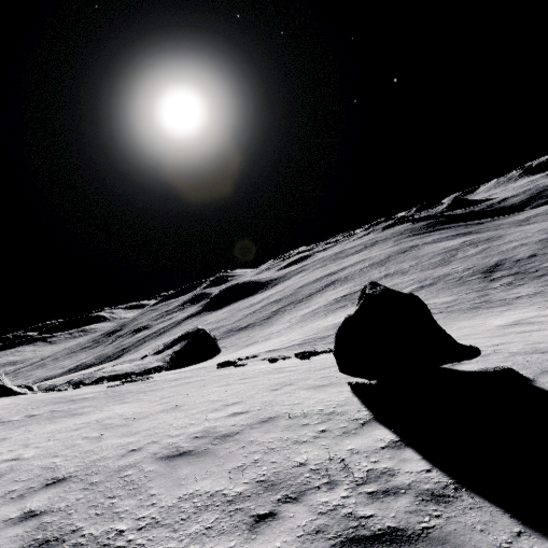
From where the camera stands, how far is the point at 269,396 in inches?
355

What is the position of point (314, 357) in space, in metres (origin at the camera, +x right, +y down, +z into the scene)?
(1.97, 4.17, 16.71)

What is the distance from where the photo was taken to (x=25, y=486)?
243 inches

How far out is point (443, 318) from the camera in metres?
23.3

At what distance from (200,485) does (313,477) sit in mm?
1730

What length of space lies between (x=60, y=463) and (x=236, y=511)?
5043 mm

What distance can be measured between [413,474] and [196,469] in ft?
11.0

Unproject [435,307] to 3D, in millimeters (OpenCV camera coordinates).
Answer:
(13170, 2878, 28593)

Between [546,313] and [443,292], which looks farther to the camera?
[443,292]

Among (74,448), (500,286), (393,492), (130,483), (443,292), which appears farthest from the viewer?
(443,292)

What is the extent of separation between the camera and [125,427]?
8.80m

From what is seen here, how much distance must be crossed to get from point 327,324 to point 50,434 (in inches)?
1112

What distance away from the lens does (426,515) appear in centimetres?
352

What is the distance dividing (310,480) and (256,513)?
0.86m

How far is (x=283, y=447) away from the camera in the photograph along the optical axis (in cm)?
571

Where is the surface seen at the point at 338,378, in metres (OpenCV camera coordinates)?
(1.81, 2.99, 9.67)

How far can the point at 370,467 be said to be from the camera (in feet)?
15.1

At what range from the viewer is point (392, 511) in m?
3.66

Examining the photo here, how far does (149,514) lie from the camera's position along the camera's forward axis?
450 centimetres

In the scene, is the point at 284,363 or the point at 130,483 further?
the point at 284,363

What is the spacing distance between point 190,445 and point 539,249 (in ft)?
158

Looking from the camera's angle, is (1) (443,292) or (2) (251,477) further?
(1) (443,292)

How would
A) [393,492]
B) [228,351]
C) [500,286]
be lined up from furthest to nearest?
[228,351], [500,286], [393,492]
